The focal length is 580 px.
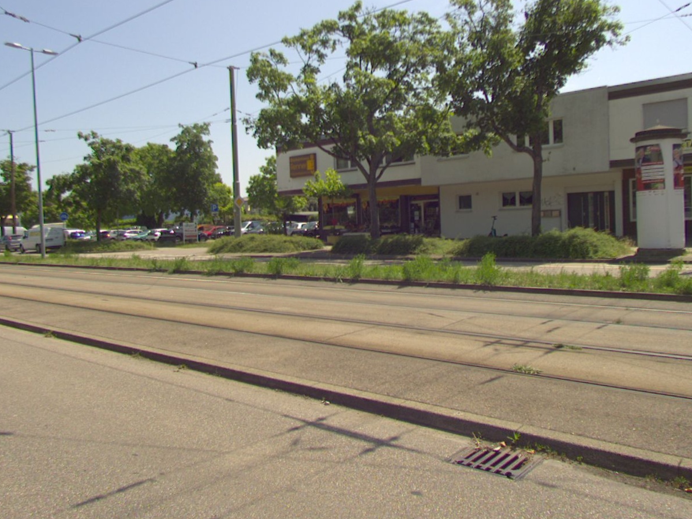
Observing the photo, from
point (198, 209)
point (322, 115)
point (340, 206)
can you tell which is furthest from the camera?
point (198, 209)

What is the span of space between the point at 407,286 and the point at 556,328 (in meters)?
5.33

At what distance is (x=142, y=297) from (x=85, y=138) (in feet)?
125

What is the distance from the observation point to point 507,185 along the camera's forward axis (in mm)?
31434

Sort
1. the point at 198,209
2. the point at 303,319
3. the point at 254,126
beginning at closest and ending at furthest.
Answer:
the point at 303,319
the point at 254,126
the point at 198,209

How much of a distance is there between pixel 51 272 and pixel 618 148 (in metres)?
24.8

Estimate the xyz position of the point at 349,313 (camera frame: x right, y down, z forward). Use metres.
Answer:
(0.06, 0.85, 9.43)

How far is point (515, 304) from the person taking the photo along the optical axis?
978cm

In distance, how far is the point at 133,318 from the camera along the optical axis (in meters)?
9.86

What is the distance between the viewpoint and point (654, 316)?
327 inches

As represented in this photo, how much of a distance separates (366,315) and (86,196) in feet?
134

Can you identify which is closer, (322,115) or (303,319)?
(303,319)

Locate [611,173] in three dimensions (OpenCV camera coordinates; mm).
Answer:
(12831, -4046, 27913)

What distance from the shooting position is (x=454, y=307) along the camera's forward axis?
9.85m

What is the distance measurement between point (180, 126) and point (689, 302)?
43.0 metres

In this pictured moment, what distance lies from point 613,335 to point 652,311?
2161 mm

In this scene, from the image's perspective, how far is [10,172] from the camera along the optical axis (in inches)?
2256

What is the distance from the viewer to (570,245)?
20.2 meters

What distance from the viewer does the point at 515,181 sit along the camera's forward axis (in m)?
31.0

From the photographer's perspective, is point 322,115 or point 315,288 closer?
point 315,288

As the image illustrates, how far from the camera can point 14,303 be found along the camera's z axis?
12.8m

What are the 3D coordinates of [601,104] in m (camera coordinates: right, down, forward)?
(11.63, -6.88, 26.16)

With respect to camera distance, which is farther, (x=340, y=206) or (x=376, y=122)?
(x=340, y=206)
